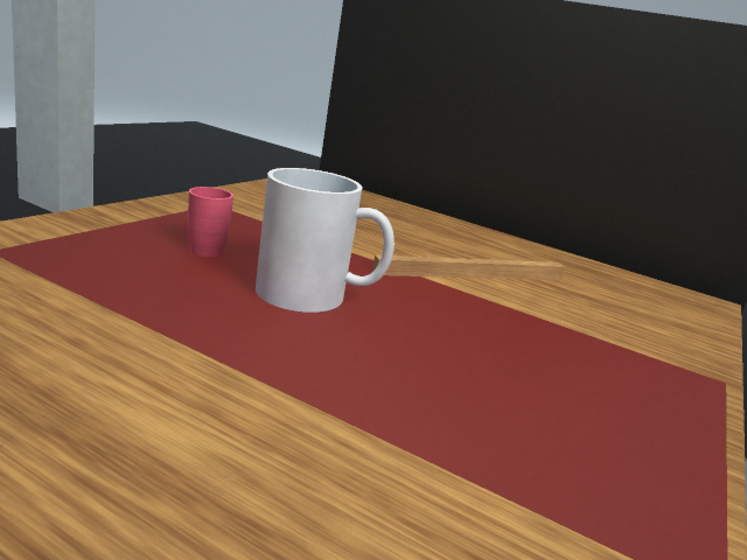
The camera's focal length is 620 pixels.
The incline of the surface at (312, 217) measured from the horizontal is 90 degrees.
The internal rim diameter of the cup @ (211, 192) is 41 mm.
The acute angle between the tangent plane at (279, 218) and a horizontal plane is 90 degrees.
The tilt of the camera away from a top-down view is 69 degrees.
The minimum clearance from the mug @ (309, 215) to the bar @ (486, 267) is 70 mm.
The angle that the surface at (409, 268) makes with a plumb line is 0 degrees.
